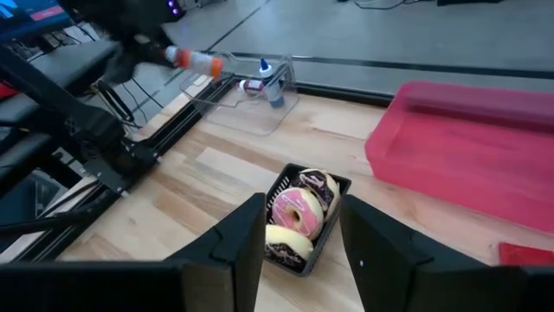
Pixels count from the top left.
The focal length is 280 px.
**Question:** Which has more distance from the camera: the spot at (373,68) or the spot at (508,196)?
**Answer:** spot at (373,68)

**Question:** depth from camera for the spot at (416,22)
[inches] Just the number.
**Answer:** 97.8

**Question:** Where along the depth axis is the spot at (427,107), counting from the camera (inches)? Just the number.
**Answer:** 20.1

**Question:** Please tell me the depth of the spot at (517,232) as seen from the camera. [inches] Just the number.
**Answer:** 13.7

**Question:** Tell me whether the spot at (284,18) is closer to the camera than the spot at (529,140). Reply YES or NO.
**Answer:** NO

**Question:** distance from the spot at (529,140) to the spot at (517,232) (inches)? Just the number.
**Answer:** 6.4

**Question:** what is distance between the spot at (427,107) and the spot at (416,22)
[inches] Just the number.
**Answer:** 96.9

